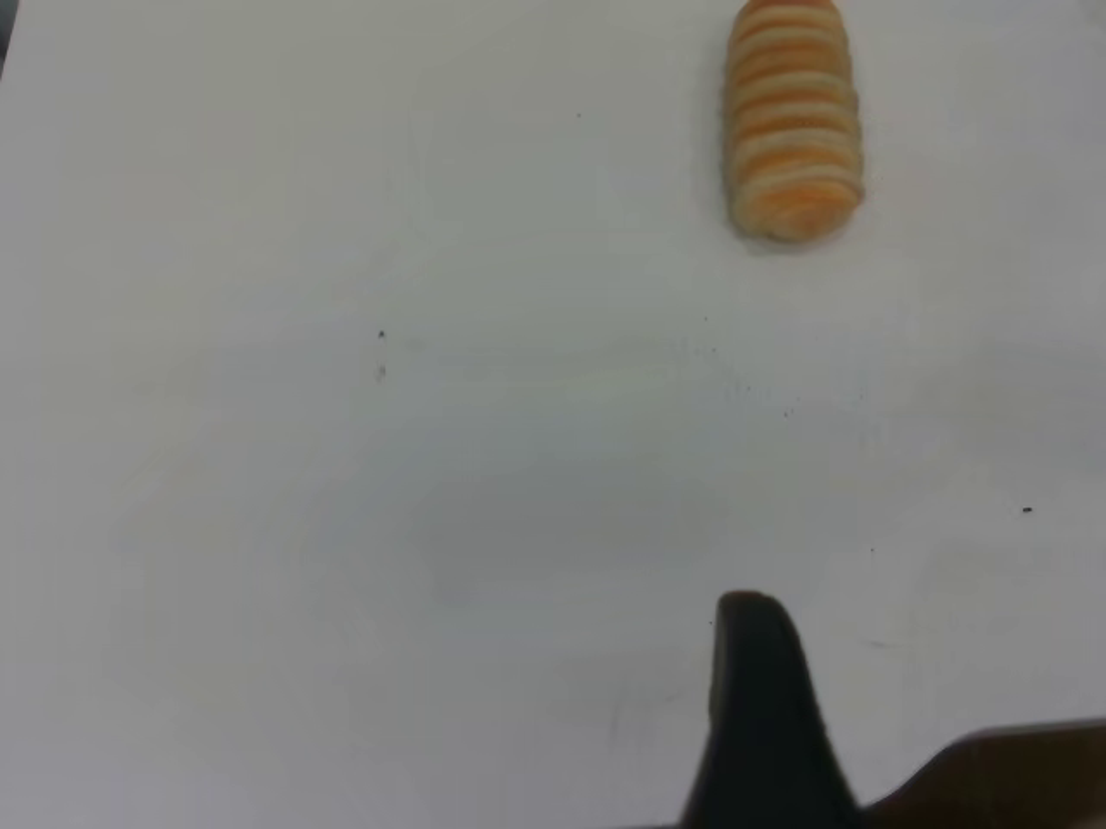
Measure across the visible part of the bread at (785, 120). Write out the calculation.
Physical span ≈ 6.4 cm
Endpoints: (724, 123), (858, 117)
Apparent span = √((858 − 724)² + (123 − 117)²) = 134 px
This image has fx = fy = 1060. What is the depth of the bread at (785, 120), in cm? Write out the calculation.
Depth = focal length × physical span / apparent span = 1060 × 6.4 / 134 = 50.6 cm
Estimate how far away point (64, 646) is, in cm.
44.3
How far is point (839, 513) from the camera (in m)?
0.46
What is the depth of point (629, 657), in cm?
43.2
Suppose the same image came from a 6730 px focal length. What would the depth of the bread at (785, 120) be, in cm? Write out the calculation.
Depth = focal length × physical span / apparent span = 6730 × 6.4 / 134 = 321.4 cm
